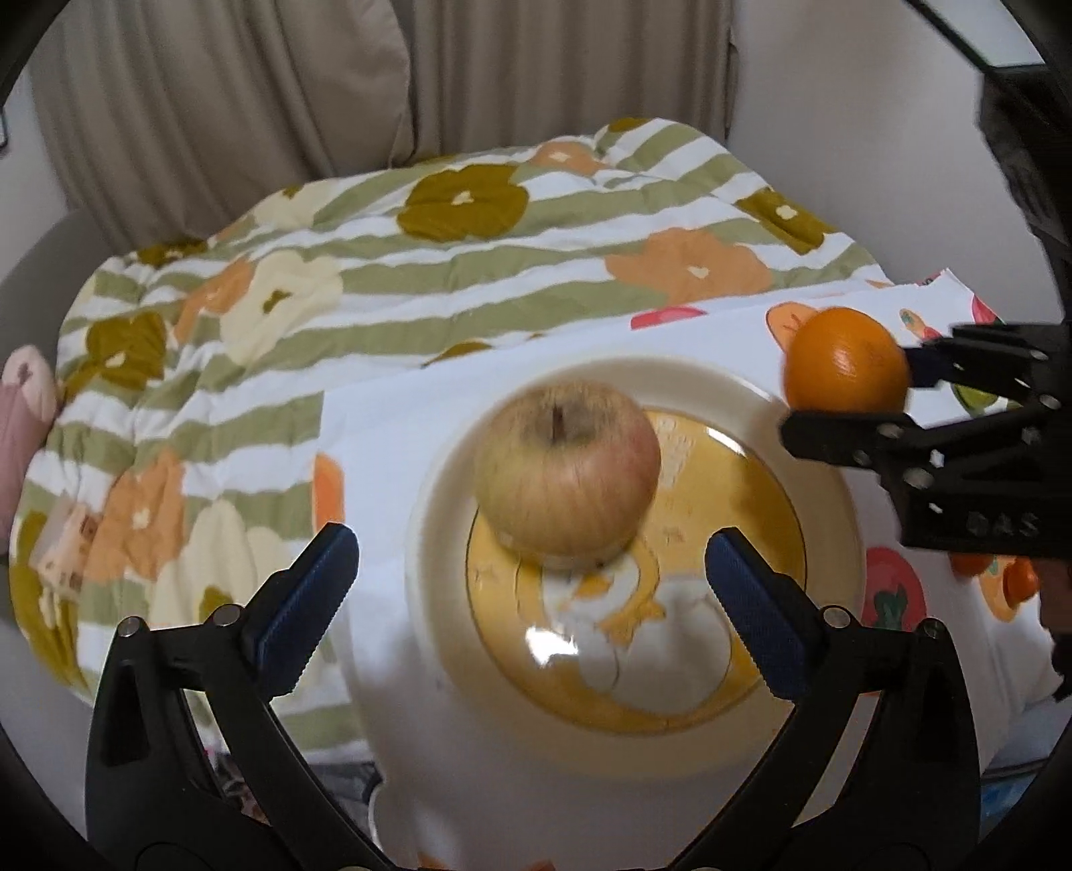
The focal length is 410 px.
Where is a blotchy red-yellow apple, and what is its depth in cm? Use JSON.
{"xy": [568, 469], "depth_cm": 13.1}
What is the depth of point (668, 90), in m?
0.99
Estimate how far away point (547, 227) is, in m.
0.68
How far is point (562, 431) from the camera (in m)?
0.14
